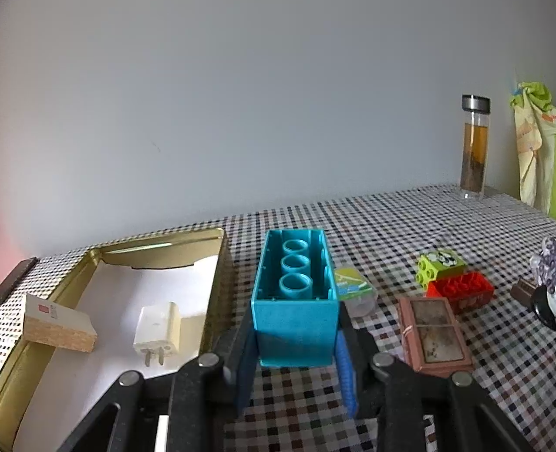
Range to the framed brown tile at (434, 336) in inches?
5.5
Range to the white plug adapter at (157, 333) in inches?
7.3
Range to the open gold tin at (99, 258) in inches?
11.6
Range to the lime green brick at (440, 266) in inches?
8.4
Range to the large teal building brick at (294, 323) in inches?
3.6
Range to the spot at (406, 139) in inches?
18.4
